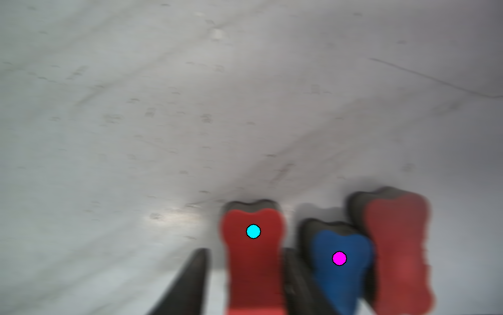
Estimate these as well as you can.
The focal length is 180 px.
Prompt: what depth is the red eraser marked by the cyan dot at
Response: 0.097 metres

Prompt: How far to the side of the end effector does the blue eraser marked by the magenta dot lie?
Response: right by 0.051 metres

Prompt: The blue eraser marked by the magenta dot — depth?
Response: 0.095 metres

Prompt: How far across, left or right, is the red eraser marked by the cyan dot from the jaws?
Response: right by 0.004 metres

